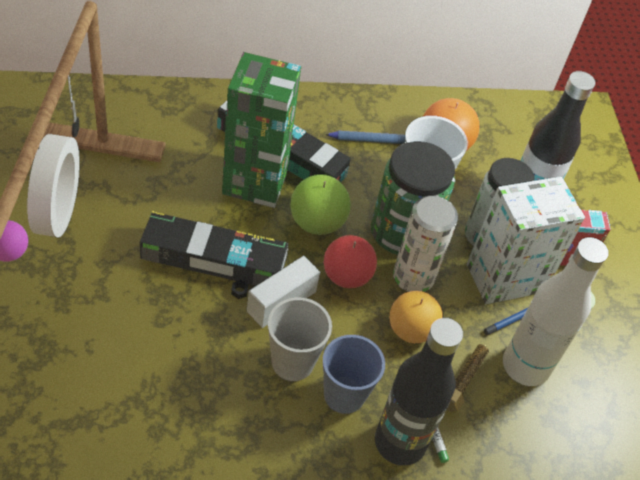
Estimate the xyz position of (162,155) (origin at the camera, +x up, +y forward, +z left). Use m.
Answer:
(0.113, 1.277, 0.210)

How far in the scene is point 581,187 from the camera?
1335mm

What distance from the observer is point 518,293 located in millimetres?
1197

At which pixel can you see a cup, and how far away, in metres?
(351,370), 1.095 metres

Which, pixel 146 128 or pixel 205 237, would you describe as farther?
pixel 146 128

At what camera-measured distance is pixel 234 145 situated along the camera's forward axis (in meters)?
1.173

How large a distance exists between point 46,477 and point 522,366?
54.0cm

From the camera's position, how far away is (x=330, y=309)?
1.163m

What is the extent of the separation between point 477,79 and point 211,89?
1.757 ft

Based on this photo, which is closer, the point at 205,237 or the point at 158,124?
the point at 205,237

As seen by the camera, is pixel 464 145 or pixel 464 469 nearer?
pixel 464 469

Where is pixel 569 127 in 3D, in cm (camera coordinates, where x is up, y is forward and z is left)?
(13.6, 115.7, -30.2)

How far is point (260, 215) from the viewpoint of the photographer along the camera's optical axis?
4.063ft

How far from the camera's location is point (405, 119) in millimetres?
1375

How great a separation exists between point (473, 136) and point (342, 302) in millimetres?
311

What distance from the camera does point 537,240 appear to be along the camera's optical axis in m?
1.104

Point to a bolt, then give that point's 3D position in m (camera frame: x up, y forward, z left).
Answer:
(467, 376), at (-0.158, 1.107, -0.171)

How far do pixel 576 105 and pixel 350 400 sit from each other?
0.439 metres

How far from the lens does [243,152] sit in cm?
117.9
